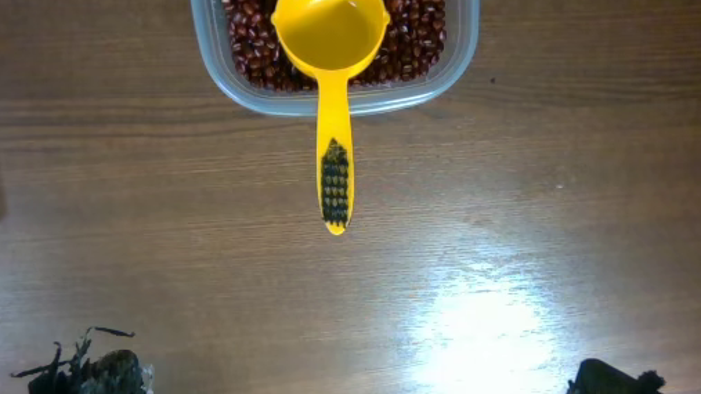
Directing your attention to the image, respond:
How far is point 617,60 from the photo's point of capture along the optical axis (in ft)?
1.134

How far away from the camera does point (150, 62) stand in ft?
1.061

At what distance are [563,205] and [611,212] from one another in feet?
0.148

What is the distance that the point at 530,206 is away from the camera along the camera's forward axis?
1.215 ft

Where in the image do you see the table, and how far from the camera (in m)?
(477, 328), 0.396 m

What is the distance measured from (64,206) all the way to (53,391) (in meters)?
0.322

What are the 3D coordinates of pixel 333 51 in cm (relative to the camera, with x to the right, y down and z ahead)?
(-1.0, -8.6, 27.0)

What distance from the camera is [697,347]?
41.9cm

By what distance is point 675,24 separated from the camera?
13.47 inches

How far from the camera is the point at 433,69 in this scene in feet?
0.933

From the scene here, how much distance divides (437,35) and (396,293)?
0.208 m

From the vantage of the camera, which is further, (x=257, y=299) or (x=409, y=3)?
(x=257, y=299)

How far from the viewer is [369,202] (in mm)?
359

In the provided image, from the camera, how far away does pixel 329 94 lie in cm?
26.1

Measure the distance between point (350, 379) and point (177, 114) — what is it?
0.876 ft

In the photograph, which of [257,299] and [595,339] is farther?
[595,339]

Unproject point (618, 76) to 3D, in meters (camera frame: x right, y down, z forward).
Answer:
(0.211, -0.094, 0.349)

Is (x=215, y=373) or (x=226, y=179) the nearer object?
(x=226, y=179)
